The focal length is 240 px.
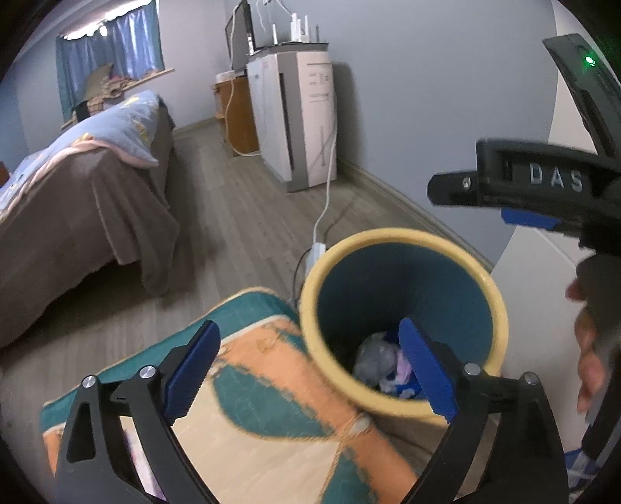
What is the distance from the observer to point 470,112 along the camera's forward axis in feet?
1.260

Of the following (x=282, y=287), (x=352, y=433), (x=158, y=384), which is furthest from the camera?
(x=282, y=287)

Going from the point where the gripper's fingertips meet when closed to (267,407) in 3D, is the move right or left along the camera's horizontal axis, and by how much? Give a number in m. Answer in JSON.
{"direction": "left", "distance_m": 0.043}

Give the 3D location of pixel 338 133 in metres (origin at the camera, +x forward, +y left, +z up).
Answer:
(0.927, -0.117, 0.527)

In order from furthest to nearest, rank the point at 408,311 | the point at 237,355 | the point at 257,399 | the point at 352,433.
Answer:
the point at 408,311 > the point at 237,355 > the point at 257,399 > the point at 352,433

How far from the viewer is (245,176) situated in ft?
3.650

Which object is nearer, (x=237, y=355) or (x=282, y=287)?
(x=237, y=355)

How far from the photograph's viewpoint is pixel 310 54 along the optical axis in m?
0.603

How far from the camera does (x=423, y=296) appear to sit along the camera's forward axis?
0.375m

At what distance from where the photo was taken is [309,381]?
219mm

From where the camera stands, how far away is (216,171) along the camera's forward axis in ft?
3.958

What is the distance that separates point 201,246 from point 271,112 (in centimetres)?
54.2

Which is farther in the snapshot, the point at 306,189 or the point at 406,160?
the point at 306,189

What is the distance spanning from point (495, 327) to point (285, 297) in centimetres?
46.9

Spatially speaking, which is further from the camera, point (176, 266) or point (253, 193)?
point (253, 193)

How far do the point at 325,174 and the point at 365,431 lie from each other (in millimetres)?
931

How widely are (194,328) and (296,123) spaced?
30.04 inches

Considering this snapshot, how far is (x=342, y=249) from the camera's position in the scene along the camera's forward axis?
1.024 feet

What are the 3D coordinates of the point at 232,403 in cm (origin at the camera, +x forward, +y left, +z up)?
(20.4, 8.1, -15.3)

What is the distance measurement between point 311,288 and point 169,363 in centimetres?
20.2

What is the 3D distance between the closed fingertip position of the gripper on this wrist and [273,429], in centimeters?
14.7

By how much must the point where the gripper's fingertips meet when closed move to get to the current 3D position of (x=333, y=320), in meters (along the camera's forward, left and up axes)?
(0.229, -0.036, -0.065)

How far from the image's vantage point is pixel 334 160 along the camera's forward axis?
93.7 cm

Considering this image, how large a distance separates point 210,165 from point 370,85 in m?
1.057

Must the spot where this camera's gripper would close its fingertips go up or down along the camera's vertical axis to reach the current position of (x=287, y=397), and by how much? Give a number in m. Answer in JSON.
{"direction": "down", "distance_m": 0.106}

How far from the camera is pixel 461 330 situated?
11.74 inches

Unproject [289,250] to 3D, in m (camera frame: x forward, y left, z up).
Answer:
(0.708, 0.063, 0.017)
